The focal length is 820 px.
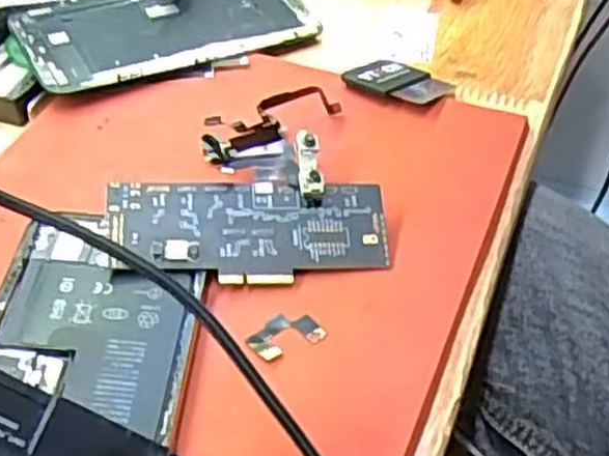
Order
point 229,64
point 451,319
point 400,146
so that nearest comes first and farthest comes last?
point 451,319
point 400,146
point 229,64

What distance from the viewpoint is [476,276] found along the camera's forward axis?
11.58 inches

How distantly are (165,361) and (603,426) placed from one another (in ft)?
0.66

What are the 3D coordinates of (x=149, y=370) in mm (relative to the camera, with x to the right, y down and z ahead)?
(-48, 44, 251)

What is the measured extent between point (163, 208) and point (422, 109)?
127 millimetres

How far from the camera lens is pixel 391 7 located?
1.410 feet

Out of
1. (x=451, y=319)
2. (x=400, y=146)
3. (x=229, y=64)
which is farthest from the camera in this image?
(x=229, y=64)

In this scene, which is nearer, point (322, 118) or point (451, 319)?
point (451, 319)

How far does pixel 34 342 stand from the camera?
25.8 centimetres

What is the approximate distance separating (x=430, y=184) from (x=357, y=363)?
97 millimetres

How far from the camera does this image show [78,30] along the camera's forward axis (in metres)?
0.38

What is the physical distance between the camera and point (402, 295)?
0.28 metres

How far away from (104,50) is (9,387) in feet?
0.77

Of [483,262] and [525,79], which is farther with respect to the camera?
[525,79]

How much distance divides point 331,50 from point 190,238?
15.7 cm

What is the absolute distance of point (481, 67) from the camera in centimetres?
38.9

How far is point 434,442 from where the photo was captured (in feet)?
0.82

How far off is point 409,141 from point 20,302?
169 millimetres

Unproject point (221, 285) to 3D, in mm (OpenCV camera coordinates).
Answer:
(-29, 20, 279)

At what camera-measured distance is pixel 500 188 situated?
327 millimetres

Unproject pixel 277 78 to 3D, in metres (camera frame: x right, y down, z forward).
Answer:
(-0.013, -0.068, 0.377)

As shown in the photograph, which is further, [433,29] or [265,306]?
[433,29]

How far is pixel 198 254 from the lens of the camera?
281 millimetres
